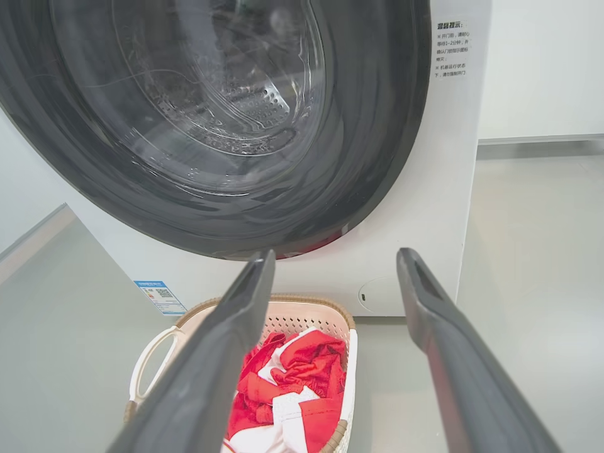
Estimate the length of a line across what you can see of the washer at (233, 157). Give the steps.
Physical span ≈ 56.1 cm
Edges: (42, 157), (474, 157)
Span in pixels = 474 - 42 = 432 px
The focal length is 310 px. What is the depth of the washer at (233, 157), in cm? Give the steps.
Depth = focal length · physical span / span in pixels = 310 · 56.1 / 432 = 40.3 cm
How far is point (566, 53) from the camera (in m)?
0.796
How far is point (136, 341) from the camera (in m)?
0.668
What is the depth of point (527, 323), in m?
0.572
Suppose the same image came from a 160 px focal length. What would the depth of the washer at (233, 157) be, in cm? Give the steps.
Depth = focal length · physical span / span in pixels = 160 · 56.1 / 432 = 20.8 cm
